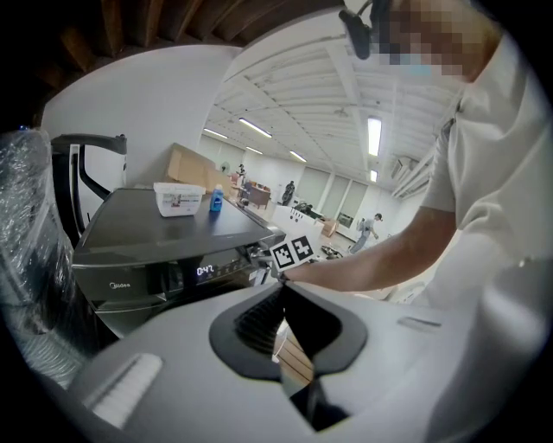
<question>Is the gap between the camera and pixel column 210, row 272 smaller than 0.2 m?</question>
<answer>nope</answer>
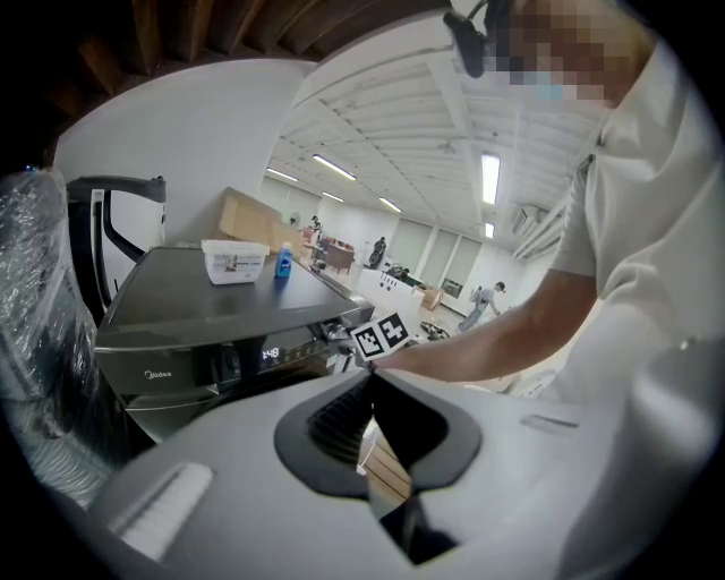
<question>Is the gap between the camera and pixel column 300, row 224 smaller than 9 m?</question>
<answer>yep</answer>
